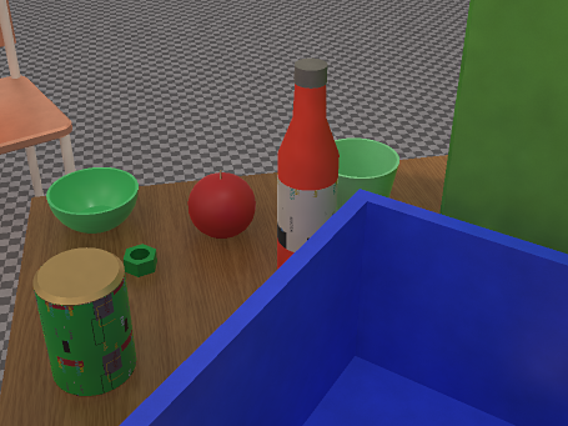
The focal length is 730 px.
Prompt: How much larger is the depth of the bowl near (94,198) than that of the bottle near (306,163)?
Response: around 192mm

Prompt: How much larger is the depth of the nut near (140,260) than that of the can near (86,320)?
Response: around 183mm

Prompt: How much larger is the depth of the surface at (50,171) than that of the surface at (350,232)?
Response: around 1996mm

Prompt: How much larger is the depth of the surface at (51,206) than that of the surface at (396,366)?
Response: around 149mm

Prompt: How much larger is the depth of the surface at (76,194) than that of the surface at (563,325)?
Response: around 327mm

